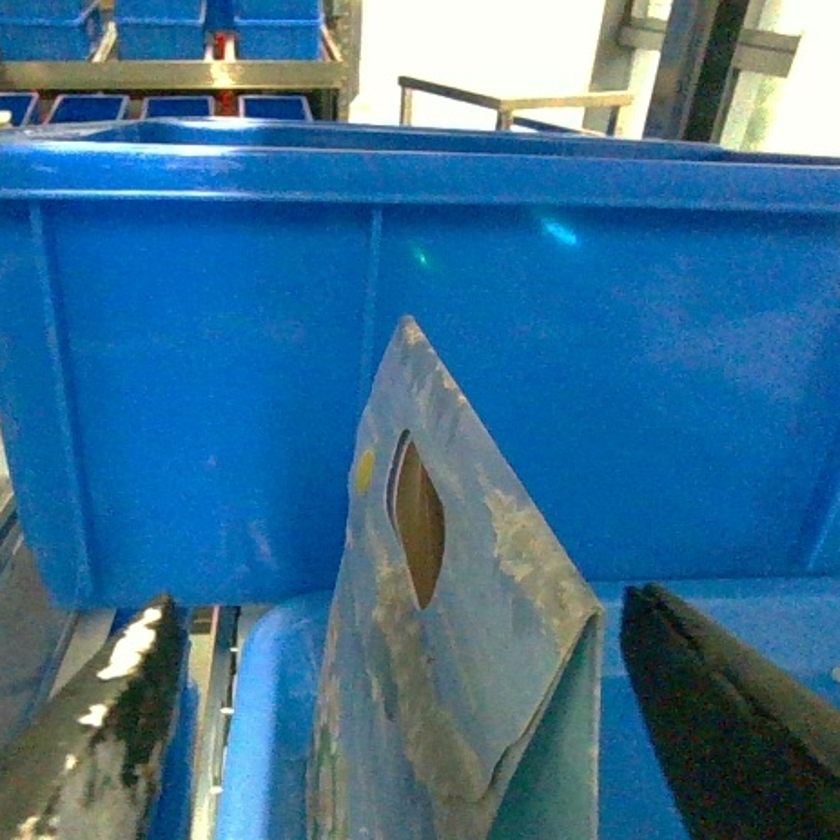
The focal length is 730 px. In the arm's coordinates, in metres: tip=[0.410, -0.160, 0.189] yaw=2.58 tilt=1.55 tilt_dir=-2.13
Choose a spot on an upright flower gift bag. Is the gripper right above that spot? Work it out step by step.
Upright flower gift bag: at (445, 619)
Where the gripper would land: (384, 804)
Error right in the picture ≈ 0.009 m
Error up in the picture ≈ 0.012 m
Picture right, in the arm's axes = (cos(yaw), sin(yaw)) = (cos(2.58), sin(2.58)) = (-0.846, 0.533)
Picture up, in the arm's axes = (-sin(yaw), cos(yaw)) = (-0.533, -0.846)
Move = error right × picture right + error up × picture up = 0.009 × (-0.846, 0.533) + 0.012 × (-0.533, -0.846) = (-0.014, -0.005) m
Goal = tip + move = (0.410, -0.160) + (-0.014, -0.005) = (0.396, -0.165) m
Length of the move = √((-0.014)² + (-0.005)²) = 0.015 m
Lined up (within 0.02 m)? 0.015 < 0.02, so yes
